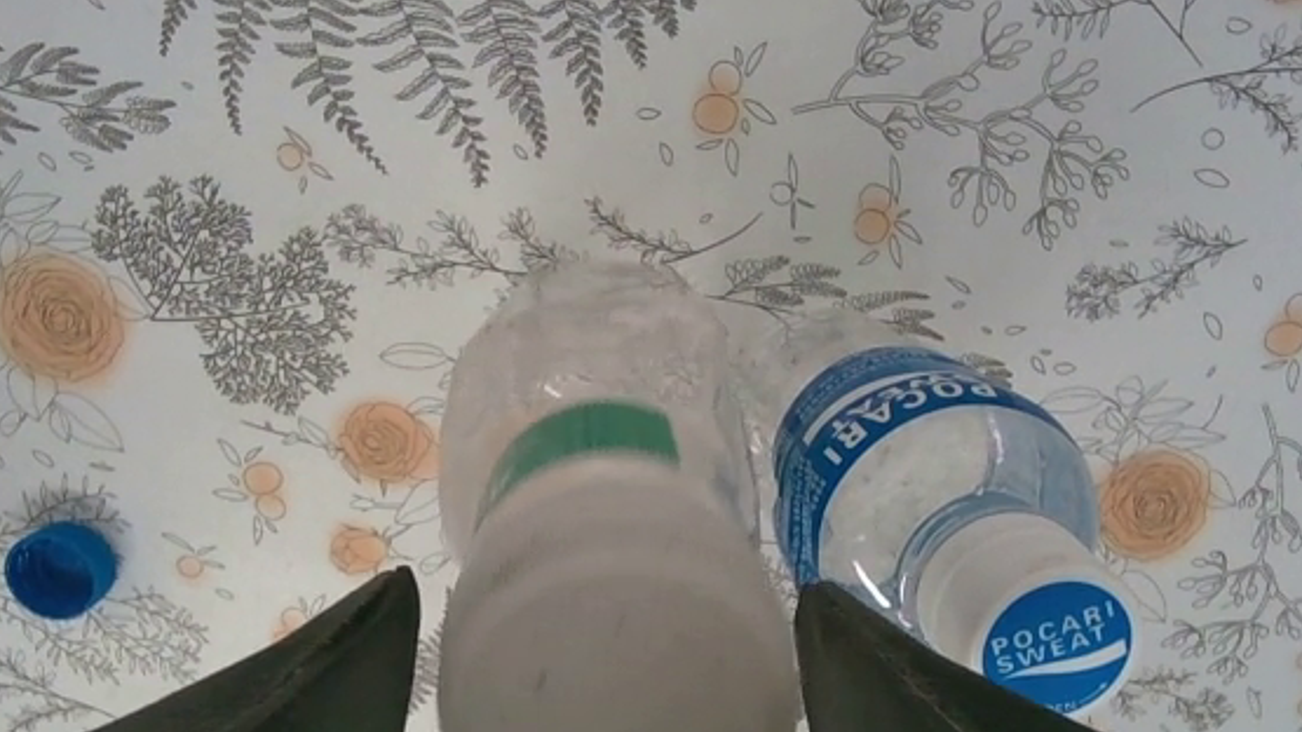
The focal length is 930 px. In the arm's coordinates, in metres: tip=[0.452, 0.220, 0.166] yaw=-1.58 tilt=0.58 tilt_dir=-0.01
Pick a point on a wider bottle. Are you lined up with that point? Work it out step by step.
Wider bottle: at (620, 695)
Going straight down, the gripper lands at: (606, 593)
Error right in the image ≈ 0.002 m
Error up in the image ≈ 0.001 m
Image right, in the arm's axes = (cos(yaw), sin(yaw)) = (cos(-1.58), sin(-1.58)) = (-0.009, -1.000)
Image up, in the arm's axes = (-sin(yaw), cos(yaw)) = (1.000, -0.009)
Move = error right * image right + error up * image up = 0.002 * (-0.009, -1.000) + 0.001 * (1.000, -0.009) = (0.001, -0.002) m
Goal = tip + move = (0.452, 0.220) + (0.001, -0.002) = (0.453, 0.218) m
Length of the move = sqrt(0.001^2 + (-0.002)^2) = 0.002 m
Lined up (within 0.02 m)? 0.002 < 0.02, so yes
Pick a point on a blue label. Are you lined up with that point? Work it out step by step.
Blue label: at (1059, 644)
Going straight down, the gripper lands at: (606, 593)
Error right in the image ≈ 0.071 m
Error up in the image ≈ -0.005 m
Image right, in the arm's axes = (cos(yaw), sin(yaw)) = (cos(-1.58), sin(-1.58)) = (-0.009, -1.000)
Image up, in the arm's axes = (-sin(yaw), cos(yaw)) = (1.000, -0.009)
Move = error right * image right + error up * image up = 0.071 * (-0.009, -1.000) + (-0.005) * (1.000, -0.009) = (-0.006, -0.071) m
Goal = tip + move = (0.452, 0.220) + (-0.006, -0.071) = (0.446, 0.149) m
Length of the move = sqrt((-0.006)^2 + (-0.071)^2) = 0.071 m
Lined up (within 0.02 m)? 0.071 >= 0.02, so no
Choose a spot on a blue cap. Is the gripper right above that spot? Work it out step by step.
Blue cap: at (62, 566)
Going straight down, the gripper lands at: (606, 593)
Error right in the image ≈ -0.183 m
Error up in the image ≈ -0.057 m (measured parallel to the ground, though from here the point appears above the landing spot)
Image right, in the arm's axes = (cos(yaw), sin(yaw)) = (cos(-1.58), sin(-1.58)) = (-0.009, -1.000)
Image up, in the arm's axes = (-sin(yaw), cos(yaw)) = (1.000, -0.009)
Move = error right * image right + error up * image up = -0.183 * (-0.009, -1.000) + (-0.057) * (1.000, -0.009) = (-0.055, 0.184) m
Goal = tip + move = (0.452, 0.220) + (-0.055, 0.184) = (0.397, 0.404) m
Length of the move = sqrt((-0.055)^2 + 0.184^2) = 0.192 m
Lined up (within 0.02 m)? 0.192 >= 0.02, so no
